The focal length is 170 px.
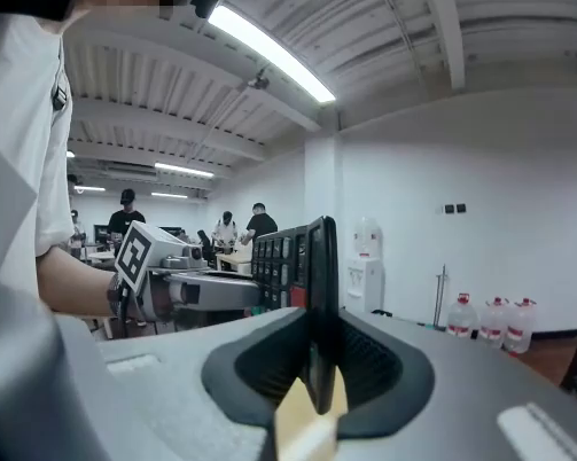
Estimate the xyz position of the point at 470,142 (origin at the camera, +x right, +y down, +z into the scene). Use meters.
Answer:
(1.685, -0.850, 0.976)

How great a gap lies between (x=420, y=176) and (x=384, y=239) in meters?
0.78

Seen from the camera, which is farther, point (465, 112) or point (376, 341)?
point (465, 112)

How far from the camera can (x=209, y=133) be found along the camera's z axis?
7.343ft

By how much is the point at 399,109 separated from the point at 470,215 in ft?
4.47

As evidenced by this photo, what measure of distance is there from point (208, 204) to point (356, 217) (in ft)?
16.49

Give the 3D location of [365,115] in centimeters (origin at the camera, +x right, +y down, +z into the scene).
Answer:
(89.8, -143.4, 174.9)

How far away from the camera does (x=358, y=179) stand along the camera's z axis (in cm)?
190.7

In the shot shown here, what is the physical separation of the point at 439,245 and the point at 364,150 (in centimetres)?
137.4

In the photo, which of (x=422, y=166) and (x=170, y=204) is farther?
(x=170, y=204)

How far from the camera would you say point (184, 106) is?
6.538ft

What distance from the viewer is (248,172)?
3.81 m

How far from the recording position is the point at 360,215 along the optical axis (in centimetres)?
190.0

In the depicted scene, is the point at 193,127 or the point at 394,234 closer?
the point at 394,234

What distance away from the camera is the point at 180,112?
2.12 metres

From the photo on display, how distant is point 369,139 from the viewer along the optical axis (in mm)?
1762

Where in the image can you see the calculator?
(297, 263)

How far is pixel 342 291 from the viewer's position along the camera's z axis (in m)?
1.95
